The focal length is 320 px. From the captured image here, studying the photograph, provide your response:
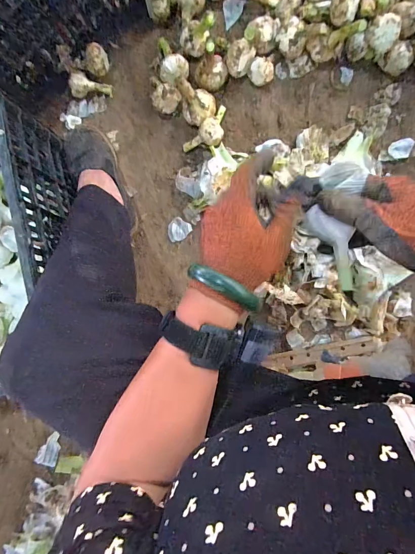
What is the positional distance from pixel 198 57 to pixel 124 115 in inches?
6.98

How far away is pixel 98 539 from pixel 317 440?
0.140 meters

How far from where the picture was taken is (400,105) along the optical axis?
1.833ft

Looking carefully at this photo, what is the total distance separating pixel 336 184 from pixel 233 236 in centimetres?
10.1

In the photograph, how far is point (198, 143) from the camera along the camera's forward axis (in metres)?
0.606

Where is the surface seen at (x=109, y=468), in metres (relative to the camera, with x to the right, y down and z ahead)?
(-0.076, 0.148, 0.250)

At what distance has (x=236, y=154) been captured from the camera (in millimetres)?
599

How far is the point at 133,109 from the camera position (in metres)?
0.642

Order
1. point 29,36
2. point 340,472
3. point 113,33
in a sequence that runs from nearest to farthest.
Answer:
point 340,472
point 29,36
point 113,33

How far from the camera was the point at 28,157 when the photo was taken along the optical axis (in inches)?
19.80

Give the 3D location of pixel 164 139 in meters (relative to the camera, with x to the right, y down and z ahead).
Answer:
(-0.084, -0.267, 0.627)

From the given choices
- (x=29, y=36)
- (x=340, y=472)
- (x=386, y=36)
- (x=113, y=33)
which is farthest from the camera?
(x=113, y=33)

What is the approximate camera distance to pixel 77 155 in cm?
61.8

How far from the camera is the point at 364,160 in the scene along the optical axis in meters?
0.531

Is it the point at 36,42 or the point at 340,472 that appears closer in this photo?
the point at 340,472

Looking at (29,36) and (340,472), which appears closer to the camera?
(340,472)

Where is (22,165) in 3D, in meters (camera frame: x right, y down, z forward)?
(-0.276, -0.165, 0.482)

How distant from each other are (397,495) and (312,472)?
0.038 meters

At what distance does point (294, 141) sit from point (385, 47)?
0.189 metres

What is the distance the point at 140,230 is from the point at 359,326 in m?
0.445

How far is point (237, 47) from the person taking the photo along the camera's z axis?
0.544m

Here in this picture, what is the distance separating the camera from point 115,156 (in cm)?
63.7

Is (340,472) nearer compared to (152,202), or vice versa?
(340,472)
